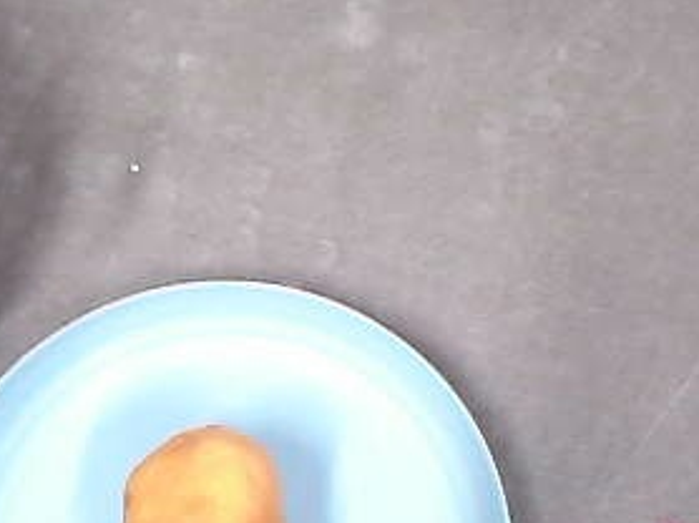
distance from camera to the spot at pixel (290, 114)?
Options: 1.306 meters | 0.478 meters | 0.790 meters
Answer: 0.478 meters
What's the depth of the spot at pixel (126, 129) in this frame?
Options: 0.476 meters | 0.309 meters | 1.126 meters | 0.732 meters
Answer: 0.476 meters
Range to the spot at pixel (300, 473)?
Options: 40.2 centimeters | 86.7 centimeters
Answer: 40.2 centimeters
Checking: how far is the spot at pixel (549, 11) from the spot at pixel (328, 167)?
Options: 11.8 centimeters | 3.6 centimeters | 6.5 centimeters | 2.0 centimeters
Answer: 11.8 centimeters
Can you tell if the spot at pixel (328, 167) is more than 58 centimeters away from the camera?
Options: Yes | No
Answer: No
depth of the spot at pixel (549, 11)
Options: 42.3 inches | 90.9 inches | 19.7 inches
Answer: 19.7 inches
